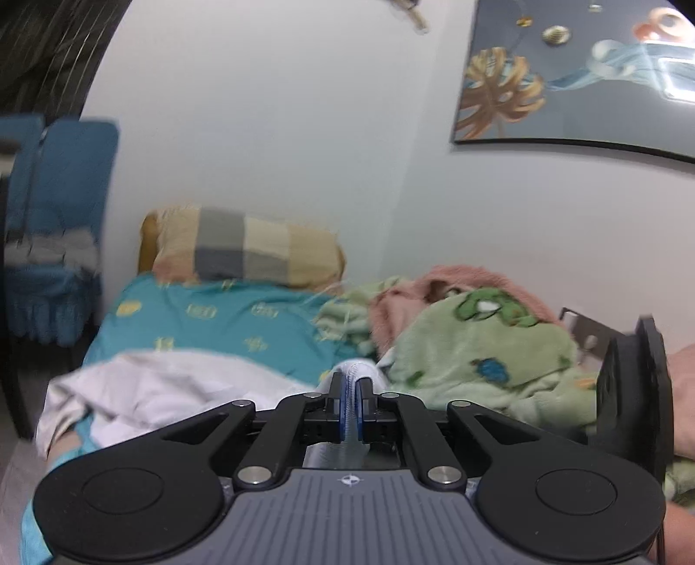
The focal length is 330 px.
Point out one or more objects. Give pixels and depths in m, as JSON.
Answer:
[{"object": "green blanket", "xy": [478, 365], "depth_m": 0.499}, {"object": "white garment", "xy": [165, 383], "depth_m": 0.337}, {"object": "checked pillow", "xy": [247, 257], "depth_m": 1.043}]

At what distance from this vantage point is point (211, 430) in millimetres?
82

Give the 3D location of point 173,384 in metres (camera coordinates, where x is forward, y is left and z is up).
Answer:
(0.341, 0.214, -0.096)

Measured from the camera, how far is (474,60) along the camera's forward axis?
3.568 ft

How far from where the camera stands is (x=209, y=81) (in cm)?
100.8

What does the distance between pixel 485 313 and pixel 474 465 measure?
574 mm

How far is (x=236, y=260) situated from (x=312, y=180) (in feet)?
1.82

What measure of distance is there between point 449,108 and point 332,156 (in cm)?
60.2

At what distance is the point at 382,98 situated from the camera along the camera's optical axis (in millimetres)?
1351

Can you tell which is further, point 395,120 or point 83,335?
point 395,120

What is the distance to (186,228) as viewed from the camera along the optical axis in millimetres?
996

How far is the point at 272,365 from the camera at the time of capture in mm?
608

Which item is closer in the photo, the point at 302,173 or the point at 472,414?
the point at 472,414

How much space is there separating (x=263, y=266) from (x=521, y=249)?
0.87 m

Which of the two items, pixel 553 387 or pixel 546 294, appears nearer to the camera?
pixel 553 387

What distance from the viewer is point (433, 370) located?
57.6cm

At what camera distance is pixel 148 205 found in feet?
3.50

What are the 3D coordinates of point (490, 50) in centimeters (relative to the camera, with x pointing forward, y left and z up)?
(100.3, -61.4, 112.0)
